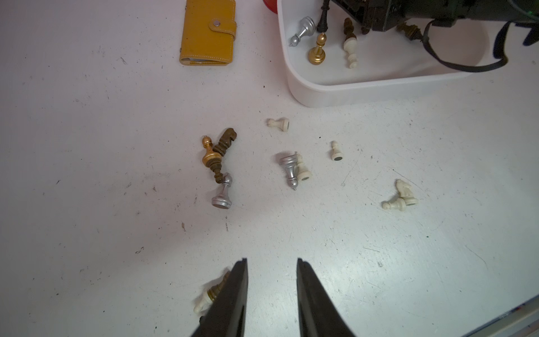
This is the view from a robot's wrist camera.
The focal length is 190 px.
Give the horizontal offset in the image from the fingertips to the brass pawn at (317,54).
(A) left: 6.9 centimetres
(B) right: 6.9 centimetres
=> B
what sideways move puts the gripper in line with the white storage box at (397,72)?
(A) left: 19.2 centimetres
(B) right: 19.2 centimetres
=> B
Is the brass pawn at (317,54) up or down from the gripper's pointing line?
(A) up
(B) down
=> A
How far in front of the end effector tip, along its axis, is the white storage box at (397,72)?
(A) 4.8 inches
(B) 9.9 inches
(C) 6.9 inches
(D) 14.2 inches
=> B
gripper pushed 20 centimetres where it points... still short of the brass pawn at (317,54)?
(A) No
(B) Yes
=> B
